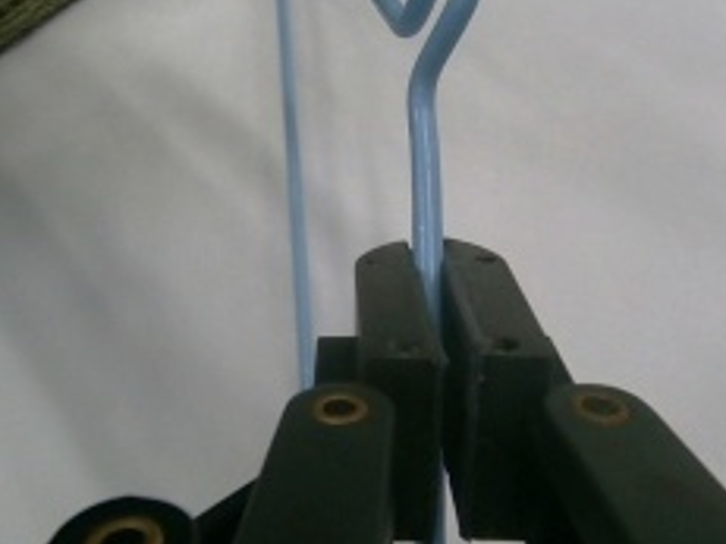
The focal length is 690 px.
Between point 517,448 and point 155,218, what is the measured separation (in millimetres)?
205

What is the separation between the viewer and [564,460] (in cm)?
6.7

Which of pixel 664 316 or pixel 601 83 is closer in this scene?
pixel 664 316

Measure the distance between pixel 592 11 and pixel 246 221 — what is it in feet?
0.486

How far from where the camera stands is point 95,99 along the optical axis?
0.961 ft

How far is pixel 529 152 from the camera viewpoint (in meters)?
0.229

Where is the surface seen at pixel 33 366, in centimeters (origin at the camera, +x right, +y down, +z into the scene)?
(-11.5, 3.3, 23.8)

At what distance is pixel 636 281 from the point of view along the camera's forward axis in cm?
20.0

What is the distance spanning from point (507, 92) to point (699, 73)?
0.063m

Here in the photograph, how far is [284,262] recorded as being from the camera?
0.763 feet

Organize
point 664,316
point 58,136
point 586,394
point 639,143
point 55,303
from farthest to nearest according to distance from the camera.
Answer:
point 58,136 > point 55,303 > point 639,143 > point 664,316 > point 586,394

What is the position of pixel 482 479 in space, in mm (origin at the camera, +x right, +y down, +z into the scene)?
(14, 24, 79)

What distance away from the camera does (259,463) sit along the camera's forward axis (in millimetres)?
203

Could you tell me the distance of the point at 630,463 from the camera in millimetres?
63

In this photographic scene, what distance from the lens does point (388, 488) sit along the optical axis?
6.1 cm

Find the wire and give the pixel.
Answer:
(425,158)
